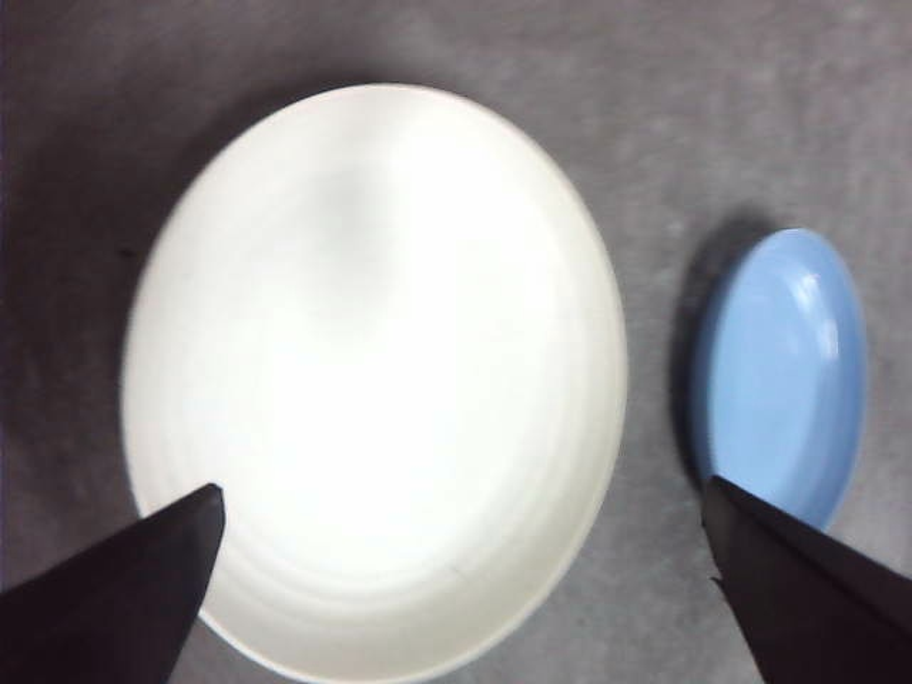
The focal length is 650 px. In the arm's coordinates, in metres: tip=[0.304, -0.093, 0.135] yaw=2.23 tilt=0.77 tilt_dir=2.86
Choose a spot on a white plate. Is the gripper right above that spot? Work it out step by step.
White plate: at (378, 369)
Spot straight below the gripper: (259, 453)
Error right in the picture ≈ 0.044 m
Error up in the picture ≈ 0.028 m
Picture right, in the arm's axes = (cos(yaw), sin(yaw)) = (cos(2.23), sin(2.23)) = (-0.612, 0.790)
Picture up, in the arm's axes = (-sin(yaw), cos(yaw)) = (-0.790, -0.612)
Move = error right × picture right + error up × picture up = 0.044 × (-0.612, 0.790) + 0.028 × (-0.790, -0.612) = (-0.049, 0.018) m
Target = tip + move = (0.304, -0.093) + (-0.049, 0.018) = (0.255, -0.075) m
Distance to move = √((-0.049)² + 0.018²) = 0.052 m
Lined up (within 0.02 m)? 0.052 ≥ 0.02, so no
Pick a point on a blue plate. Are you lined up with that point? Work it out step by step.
Blue plate: at (783, 372)
Spot straight below the gripper: (259, 453)
Error right in the picture ≈ 0.344 m
Error up in the picture ≈ 0.028 m
Picture right, in the arm's axes = (cos(yaw), sin(yaw)) = (cos(2.23), sin(2.23)) = (-0.612, 0.790)
Picture up, in the arm's axes = (-sin(yaw), cos(yaw)) = (-0.790, -0.612)
Move = error right × picture right + error up × picture up = 0.344 × (-0.612, 0.790) + 0.028 × (-0.790, -0.612) = (-0.233, 0.255) m
Target = tip + move = (0.304, -0.093) + (-0.233, 0.255) = (0.071, 0.162) m
Distance to move = √((-0.233)² + 0.255²) = 0.345 m
Lined up (within 0.02 m)? 0.345 ≥ 0.02, so no
